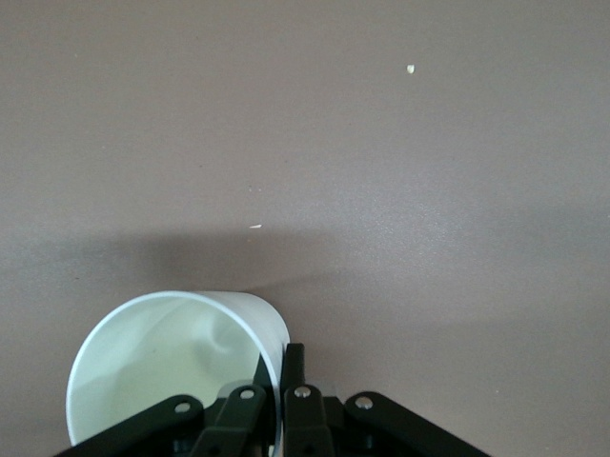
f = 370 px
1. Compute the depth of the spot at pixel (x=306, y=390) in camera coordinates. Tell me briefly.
About 118 millimetres.
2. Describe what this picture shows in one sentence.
A black gripper holds a white cup by its rim against a plain greyish-brown surface with a few small pale specks.
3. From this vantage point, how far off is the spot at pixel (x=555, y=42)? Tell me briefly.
212 millimetres or so.
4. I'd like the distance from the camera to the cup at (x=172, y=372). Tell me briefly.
About 179 millimetres.
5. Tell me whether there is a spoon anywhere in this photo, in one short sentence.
No, there is no spoon in view.
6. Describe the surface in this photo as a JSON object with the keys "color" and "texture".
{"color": "greyish brown", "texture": "smooth"}
